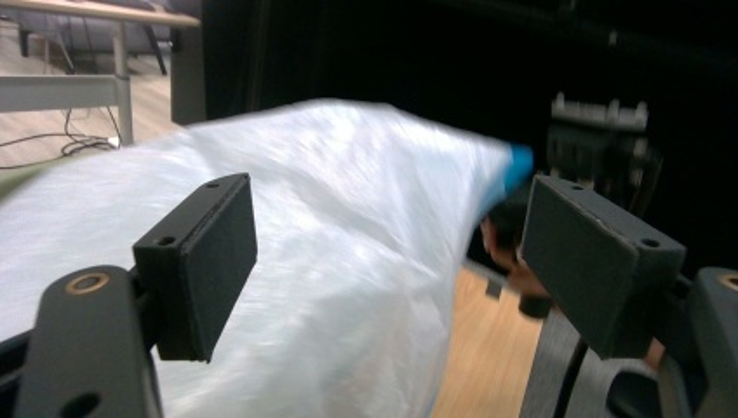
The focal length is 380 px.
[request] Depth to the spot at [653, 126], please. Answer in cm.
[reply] 97.8 cm
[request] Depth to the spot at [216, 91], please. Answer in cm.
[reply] 171.5 cm
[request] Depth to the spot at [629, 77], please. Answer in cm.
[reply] 97.2 cm
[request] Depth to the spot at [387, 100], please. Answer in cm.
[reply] 141.1 cm
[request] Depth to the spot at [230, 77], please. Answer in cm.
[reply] 167.6 cm
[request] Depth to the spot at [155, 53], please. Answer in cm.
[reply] 333.8 cm
